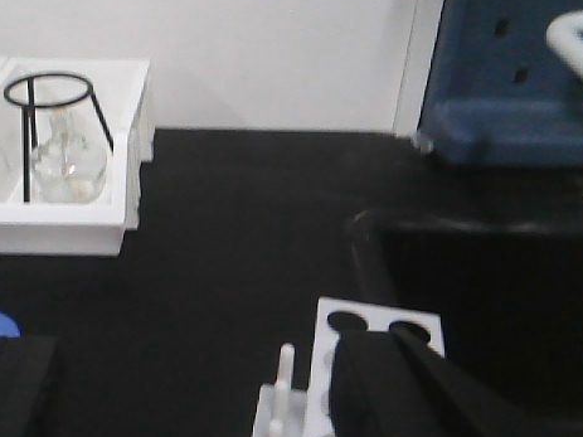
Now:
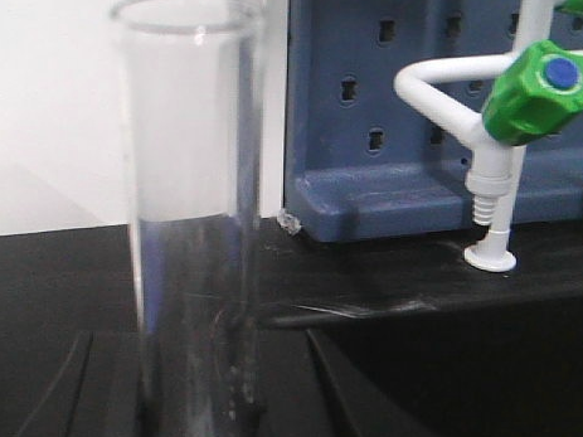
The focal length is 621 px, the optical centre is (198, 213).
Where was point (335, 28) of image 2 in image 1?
out of view
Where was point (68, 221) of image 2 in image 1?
[223, 122]
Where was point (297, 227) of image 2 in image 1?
[430, 148]
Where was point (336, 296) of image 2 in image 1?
[457, 213]
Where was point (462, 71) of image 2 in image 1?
out of view
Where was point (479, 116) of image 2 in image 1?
out of view
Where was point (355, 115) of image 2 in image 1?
[504, 49]
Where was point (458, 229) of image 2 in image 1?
out of view
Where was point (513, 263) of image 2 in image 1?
out of view
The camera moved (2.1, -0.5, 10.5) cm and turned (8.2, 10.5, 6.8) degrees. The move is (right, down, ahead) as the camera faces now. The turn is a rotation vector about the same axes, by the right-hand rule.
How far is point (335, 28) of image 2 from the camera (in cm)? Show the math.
Match in image 1: out of view, so can't triangulate
Depth ≈ 59.7 cm
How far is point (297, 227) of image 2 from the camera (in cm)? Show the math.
Match in image 1: (430, 148)
Lens distortion: small
With the camera's turn undone = (430, 148) rotated by (-8.2, -10.5, -6.8) degrees = (303, 219)
Parallax in y = 219 - 227 = -8 px, too small to triangulate
Depth ≈ 63.1 cm
